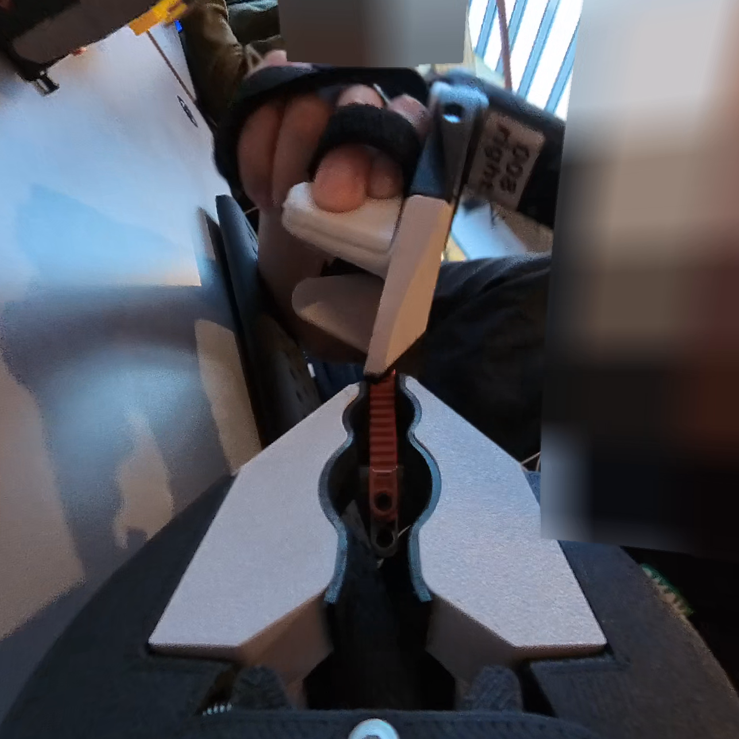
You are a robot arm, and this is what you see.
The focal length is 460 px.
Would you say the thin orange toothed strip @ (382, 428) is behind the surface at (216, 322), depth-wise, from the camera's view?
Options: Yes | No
No
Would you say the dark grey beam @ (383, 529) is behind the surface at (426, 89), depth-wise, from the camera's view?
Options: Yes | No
No
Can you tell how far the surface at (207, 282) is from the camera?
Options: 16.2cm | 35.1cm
35.1cm
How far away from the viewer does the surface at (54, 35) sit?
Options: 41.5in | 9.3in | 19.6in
9.3in
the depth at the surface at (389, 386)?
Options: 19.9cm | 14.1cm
14.1cm
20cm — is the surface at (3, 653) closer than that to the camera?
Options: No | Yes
Yes
